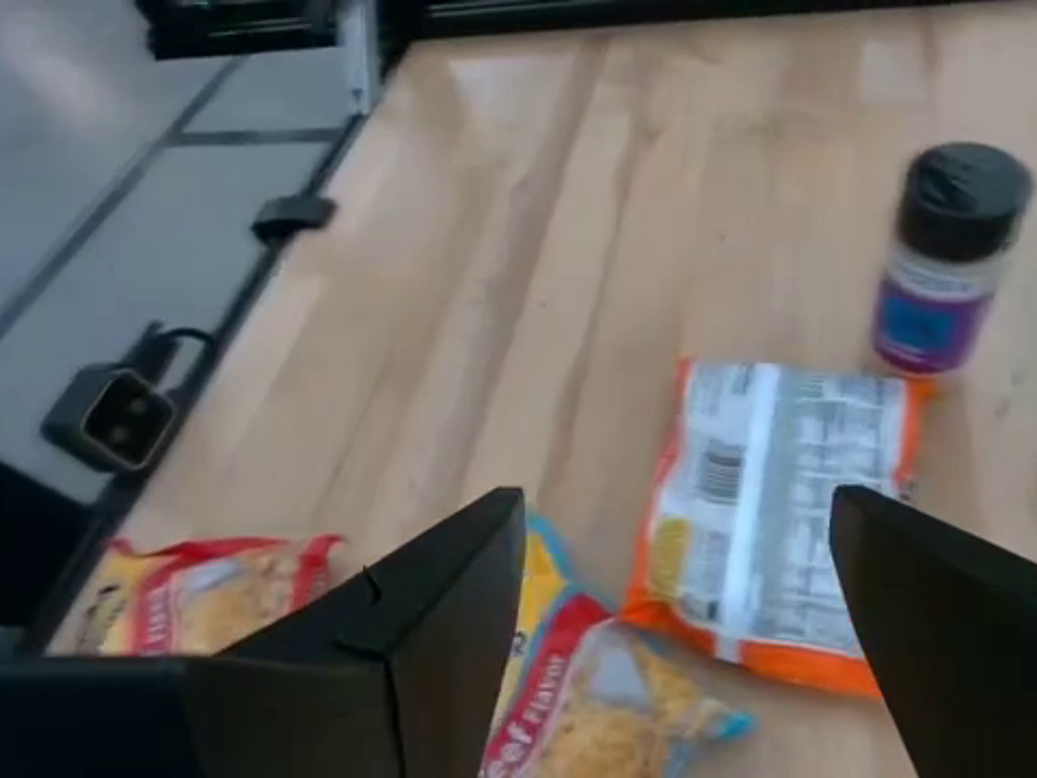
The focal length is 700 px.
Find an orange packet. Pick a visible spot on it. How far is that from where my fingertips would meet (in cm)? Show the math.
Where the fingertips would meet: at (676, 512), depth ≈ 10.9 cm
Orange packet: at (780, 530), depth ≈ 26.5 cm
Forward = object depth - fingertip depth = 26.5 - 10.9 = 15.6 cm
Right of the fingertips ≈ 5.5 cm
Down from the fingertips ≈ 3.3 cm
Straight-line distance = √(forward² + right² + down²) = √(15.6² + 5.5² + 3.3²) = 16.9 cm
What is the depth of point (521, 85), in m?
0.547
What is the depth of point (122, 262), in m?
1.875
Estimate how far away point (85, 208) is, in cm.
208.6
